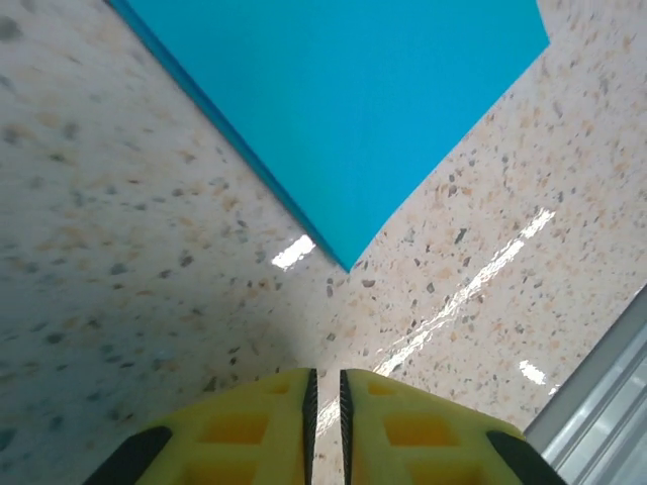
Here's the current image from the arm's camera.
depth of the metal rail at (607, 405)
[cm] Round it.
Somewhere near 19 cm.
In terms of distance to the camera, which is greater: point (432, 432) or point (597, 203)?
Point (597, 203), it's more distant.
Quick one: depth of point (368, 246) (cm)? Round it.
It's 10 cm away.
